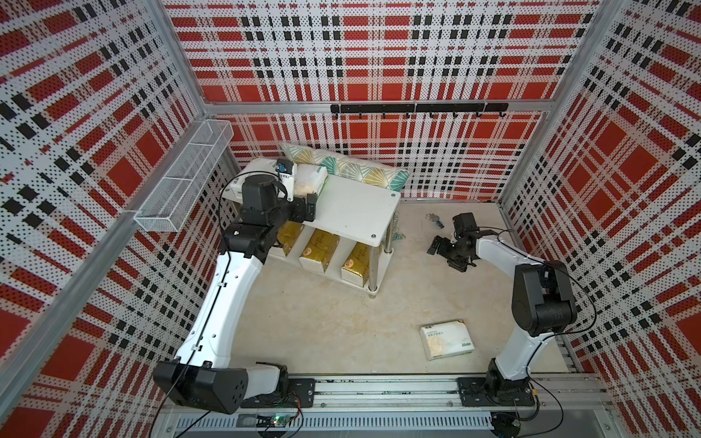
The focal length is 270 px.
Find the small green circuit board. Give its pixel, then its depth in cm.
(278, 421), 70.0 cm
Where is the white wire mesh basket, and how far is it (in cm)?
(166, 208), 69.7 cm
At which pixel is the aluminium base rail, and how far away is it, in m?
(347, 405), 0.743 m
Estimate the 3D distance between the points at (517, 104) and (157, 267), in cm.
122.2
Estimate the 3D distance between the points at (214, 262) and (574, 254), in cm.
124.4
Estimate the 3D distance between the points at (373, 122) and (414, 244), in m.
0.51
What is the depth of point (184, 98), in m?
0.84
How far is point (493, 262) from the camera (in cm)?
64.6
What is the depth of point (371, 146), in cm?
107.6
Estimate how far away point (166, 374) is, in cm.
37.5
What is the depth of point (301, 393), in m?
0.74
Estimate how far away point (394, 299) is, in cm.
93.8
